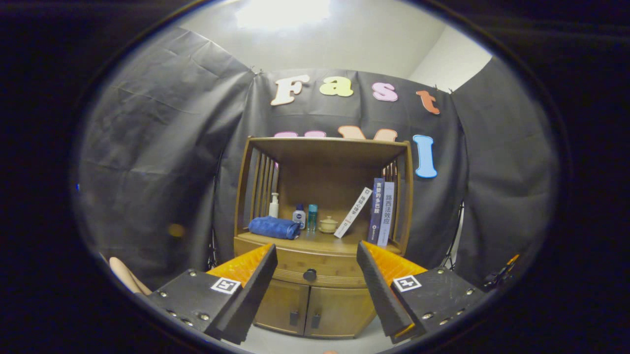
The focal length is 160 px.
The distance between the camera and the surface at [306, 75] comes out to 110 centimeters.
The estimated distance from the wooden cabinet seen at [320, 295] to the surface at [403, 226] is 35 centimeters.
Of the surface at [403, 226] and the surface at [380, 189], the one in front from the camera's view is the surface at [403, 226].
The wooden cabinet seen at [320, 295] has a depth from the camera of 38 centimeters.
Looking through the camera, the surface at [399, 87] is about 98 centimeters away.
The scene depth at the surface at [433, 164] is 80 centimeters.
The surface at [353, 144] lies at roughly 51 centimeters from the camera.
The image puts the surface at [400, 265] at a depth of 9 centimeters.
